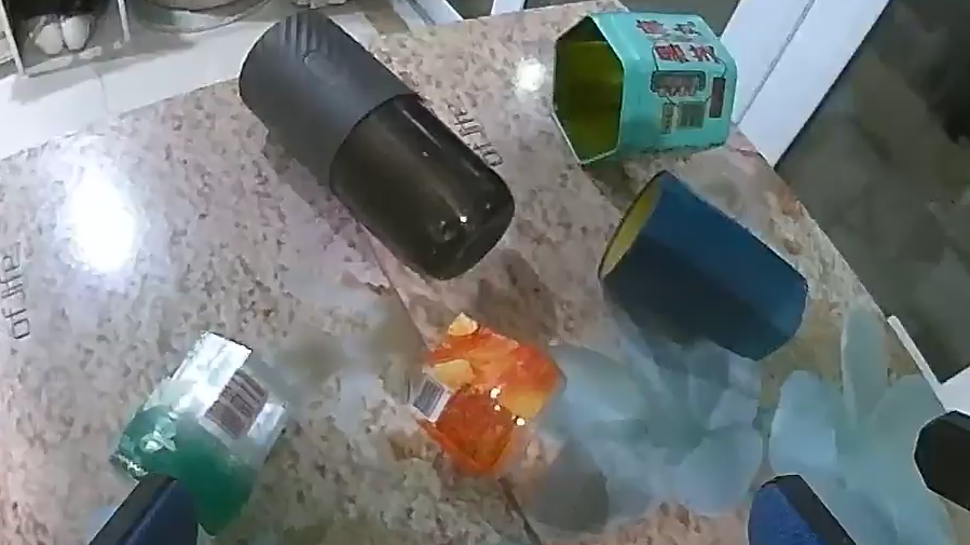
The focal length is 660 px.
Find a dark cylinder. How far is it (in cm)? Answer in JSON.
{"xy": [320, 92], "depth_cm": 34.2}
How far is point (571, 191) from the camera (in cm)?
43.2
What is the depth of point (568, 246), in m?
0.408
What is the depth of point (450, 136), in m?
0.349
